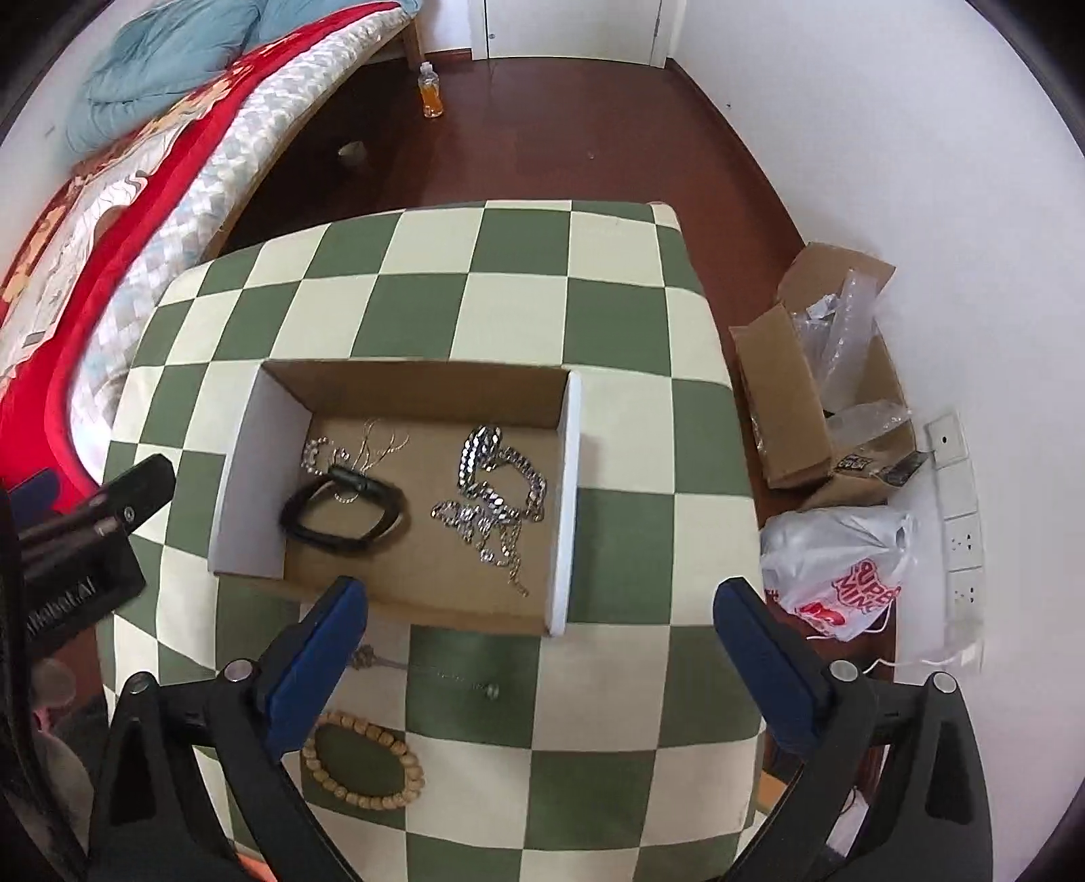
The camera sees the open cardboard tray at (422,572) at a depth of 23.6 cm.
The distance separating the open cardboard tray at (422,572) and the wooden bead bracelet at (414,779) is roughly 13.4 cm.
